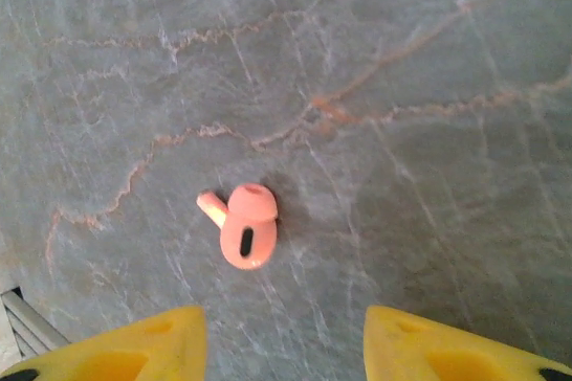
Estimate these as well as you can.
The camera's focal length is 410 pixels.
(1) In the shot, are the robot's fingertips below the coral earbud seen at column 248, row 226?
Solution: yes
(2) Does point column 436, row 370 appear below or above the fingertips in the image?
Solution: below
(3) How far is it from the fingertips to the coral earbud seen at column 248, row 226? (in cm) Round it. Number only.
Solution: 3
